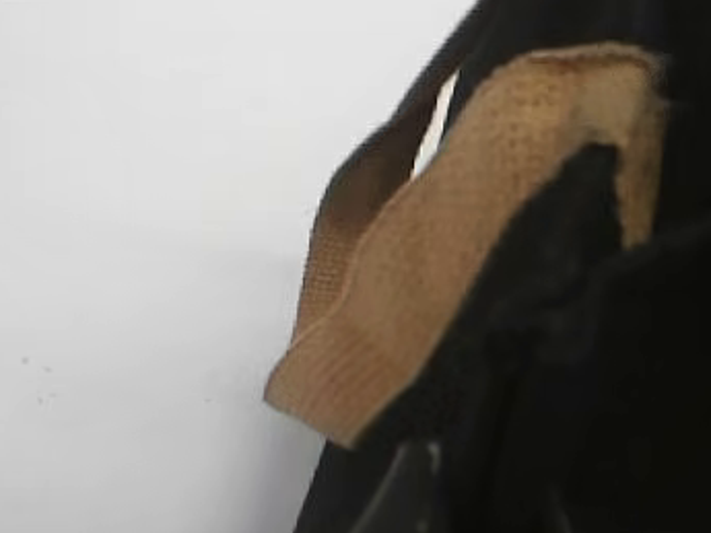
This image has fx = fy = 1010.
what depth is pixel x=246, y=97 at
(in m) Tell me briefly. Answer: Along the camera's viewing axis, pixel x=246, y=97 is 0.413 m out.
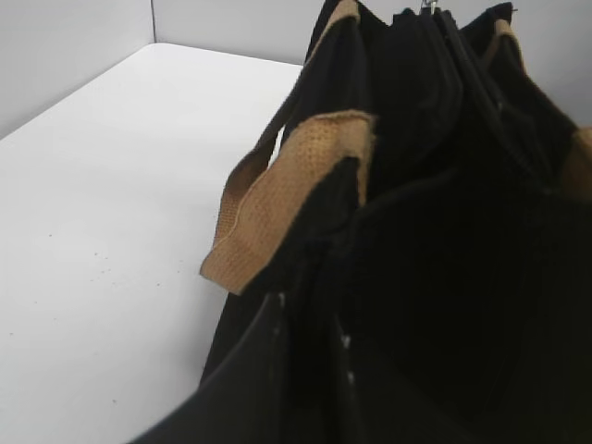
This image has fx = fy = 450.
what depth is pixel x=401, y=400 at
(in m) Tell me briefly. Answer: Along the camera's viewing axis, pixel x=401, y=400 is 0.072 m out.
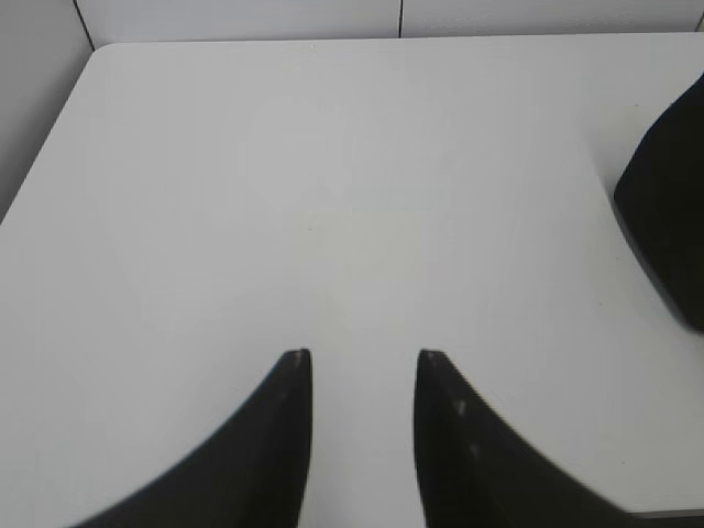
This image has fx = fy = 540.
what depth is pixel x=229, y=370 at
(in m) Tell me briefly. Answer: Along the camera's viewing axis, pixel x=229, y=370 is 0.342 m out.
